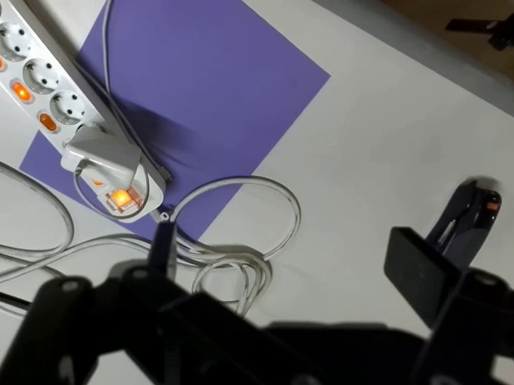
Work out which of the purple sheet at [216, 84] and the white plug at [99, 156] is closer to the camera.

white plug

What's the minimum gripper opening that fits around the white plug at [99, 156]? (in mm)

73

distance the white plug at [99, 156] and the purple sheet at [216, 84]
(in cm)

17.1

